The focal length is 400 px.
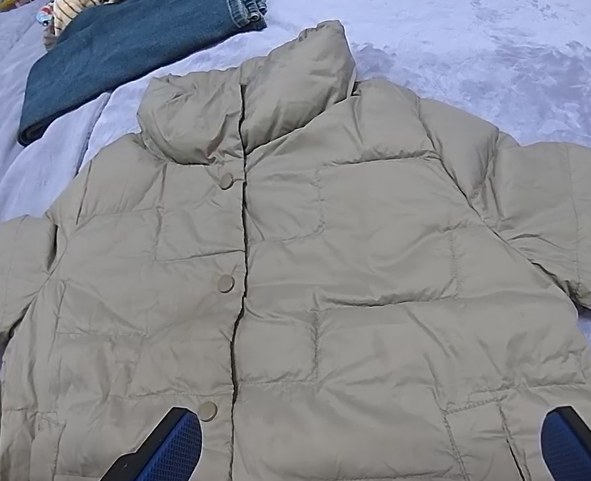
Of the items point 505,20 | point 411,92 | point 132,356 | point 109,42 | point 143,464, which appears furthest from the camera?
point 109,42

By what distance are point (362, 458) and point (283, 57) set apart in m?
0.354

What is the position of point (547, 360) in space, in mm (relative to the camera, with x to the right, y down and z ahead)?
(174, 80, 232)

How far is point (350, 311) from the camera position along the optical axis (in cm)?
28.6

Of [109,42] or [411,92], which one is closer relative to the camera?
[411,92]

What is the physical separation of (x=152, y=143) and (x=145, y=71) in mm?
220

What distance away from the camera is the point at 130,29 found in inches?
23.21

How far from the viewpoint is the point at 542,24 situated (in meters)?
0.453

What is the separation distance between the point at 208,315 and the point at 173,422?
21.2 centimetres

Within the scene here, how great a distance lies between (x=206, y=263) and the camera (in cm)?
34.6

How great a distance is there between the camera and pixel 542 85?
37.8cm

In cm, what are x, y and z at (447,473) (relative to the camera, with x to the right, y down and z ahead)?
(9.0, 14.3, 20.6)

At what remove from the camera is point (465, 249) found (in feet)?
0.950

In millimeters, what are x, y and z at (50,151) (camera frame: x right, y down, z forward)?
(-365, -140, 507)

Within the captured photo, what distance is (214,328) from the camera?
29.5 cm

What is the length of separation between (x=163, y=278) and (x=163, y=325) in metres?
0.045

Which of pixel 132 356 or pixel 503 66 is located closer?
pixel 132 356

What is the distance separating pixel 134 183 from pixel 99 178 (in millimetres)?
52

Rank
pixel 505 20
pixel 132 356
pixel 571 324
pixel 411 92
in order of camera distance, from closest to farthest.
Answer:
pixel 571 324 → pixel 132 356 → pixel 411 92 → pixel 505 20

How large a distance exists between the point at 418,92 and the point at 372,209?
0.161 meters

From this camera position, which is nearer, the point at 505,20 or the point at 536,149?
the point at 536,149

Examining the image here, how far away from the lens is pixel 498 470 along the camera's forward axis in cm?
20.0

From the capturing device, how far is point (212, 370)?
10.90 inches
